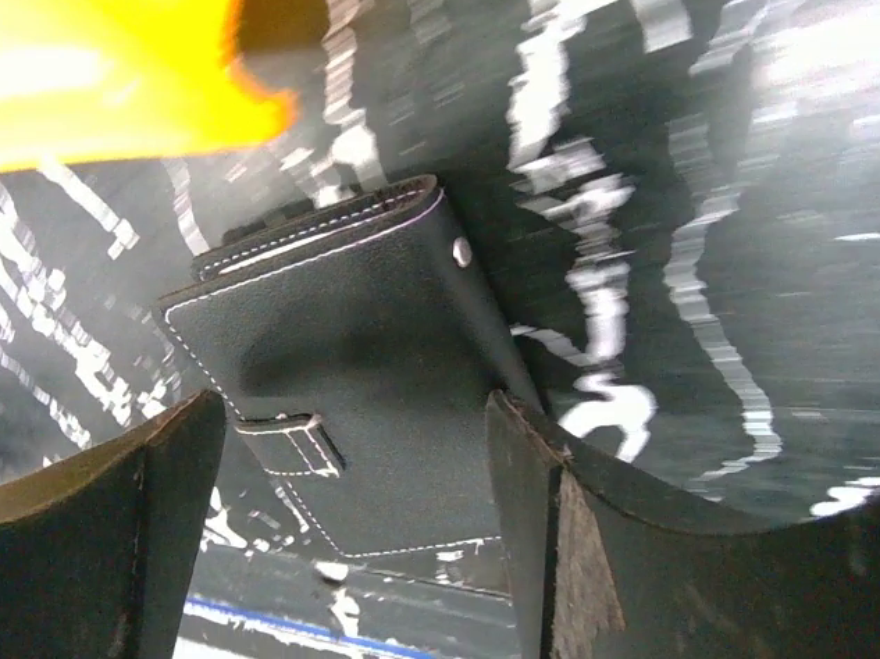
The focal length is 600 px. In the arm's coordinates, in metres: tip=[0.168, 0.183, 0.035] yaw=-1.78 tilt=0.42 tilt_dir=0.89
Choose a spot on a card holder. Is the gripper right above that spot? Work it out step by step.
Card holder: pixel (338, 324)
Where the gripper would land: (350, 401)
Error right in the image ≈ -0.002 m
Error up in the image ≈ 0.023 m
Image right, in the arm's axes = (cos(yaw), sin(yaw)) = (cos(-1.78), sin(-1.78)) = (-0.208, -0.978)
Image up, in the arm's axes = (-sin(yaw), cos(yaw)) = (0.978, -0.208)
Move = error right × image right + error up × image up = -0.002 × (-0.208, -0.978) + 0.023 × (0.978, -0.208) = (0.023, -0.003) m
New position = tip + move = (0.168, 0.183) + (0.023, -0.003) = (0.191, 0.180) m
Distance to move = √(0.023² + (-0.003)²) = 0.023 m
Lined up (within 0.02 m)? 0.023 ≥ 0.02, so no
